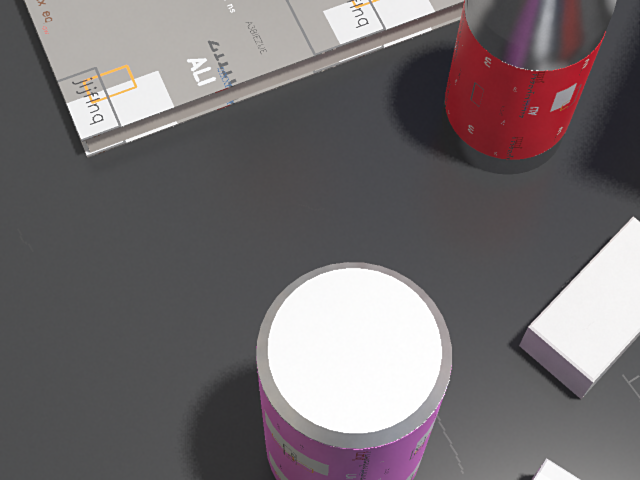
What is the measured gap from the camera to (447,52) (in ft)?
1.970

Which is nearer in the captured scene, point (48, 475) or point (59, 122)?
point (48, 475)

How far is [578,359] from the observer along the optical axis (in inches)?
20.04

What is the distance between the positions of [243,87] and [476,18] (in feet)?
0.449

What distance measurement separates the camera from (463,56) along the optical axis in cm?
51.7

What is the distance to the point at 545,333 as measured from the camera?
514 mm

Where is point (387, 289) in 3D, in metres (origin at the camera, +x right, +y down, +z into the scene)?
(0.023, 0.017, 0.417)

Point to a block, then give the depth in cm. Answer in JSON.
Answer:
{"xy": [591, 316], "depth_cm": 51.7}

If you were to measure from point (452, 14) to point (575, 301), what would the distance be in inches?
6.54

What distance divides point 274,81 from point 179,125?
0.050 meters

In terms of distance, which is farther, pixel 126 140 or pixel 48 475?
pixel 126 140

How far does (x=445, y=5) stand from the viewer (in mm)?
592

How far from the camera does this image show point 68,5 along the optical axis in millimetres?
589

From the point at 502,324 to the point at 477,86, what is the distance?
0.348 feet

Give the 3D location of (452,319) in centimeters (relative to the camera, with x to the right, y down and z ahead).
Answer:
(5.9, 3.5, 54.3)

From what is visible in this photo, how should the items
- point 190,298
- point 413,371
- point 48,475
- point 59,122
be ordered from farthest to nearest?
1. point 59,122
2. point 190,298
3. point 48,475
4. point 413,371

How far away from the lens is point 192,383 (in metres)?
0.530

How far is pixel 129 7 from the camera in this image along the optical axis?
1.933 feet
